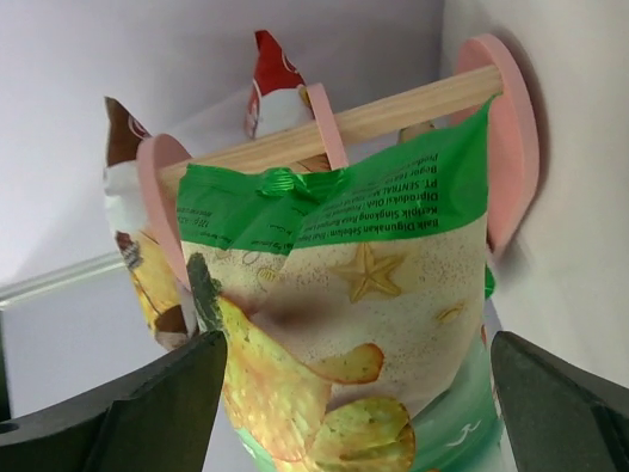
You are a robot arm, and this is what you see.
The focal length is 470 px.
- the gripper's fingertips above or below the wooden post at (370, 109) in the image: Below.
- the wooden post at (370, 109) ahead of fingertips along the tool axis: 29.7 cm.
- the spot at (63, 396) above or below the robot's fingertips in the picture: Below.
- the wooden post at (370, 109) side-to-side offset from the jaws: 1.0 cm to the right.
